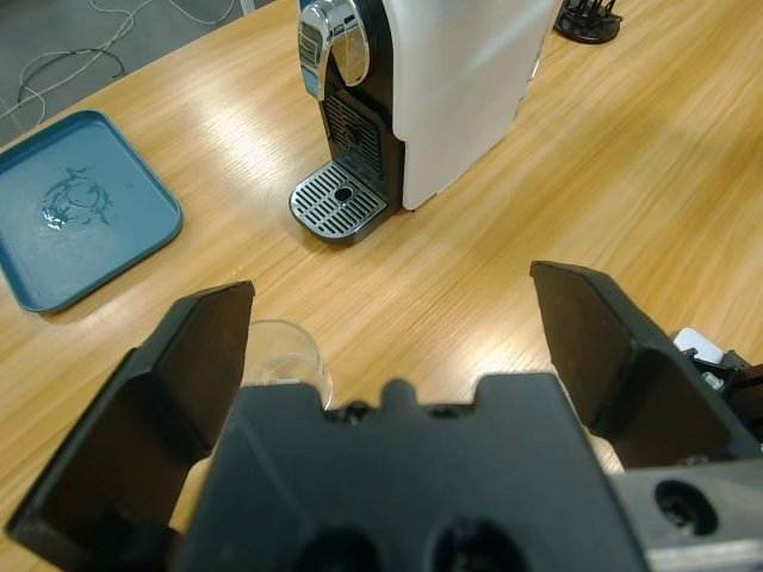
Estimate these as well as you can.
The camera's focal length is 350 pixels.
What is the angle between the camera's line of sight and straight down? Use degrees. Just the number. 26
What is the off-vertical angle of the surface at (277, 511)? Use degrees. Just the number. 61
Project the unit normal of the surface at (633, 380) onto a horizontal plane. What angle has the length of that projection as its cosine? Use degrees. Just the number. 29
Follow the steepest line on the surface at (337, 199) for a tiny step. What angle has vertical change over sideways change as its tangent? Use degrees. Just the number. 2
